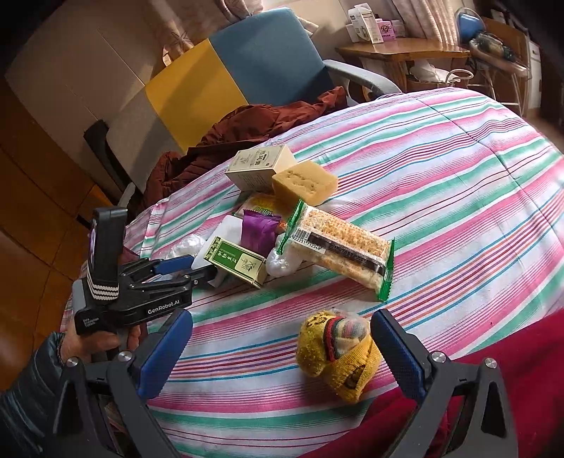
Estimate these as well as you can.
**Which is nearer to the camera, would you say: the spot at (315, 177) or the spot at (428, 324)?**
the spot at (428, 324)

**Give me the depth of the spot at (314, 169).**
10 inches

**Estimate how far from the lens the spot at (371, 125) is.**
13 inches

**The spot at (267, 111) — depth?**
20 inches

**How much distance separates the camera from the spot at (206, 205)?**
15 inches

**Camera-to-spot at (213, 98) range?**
29 inches

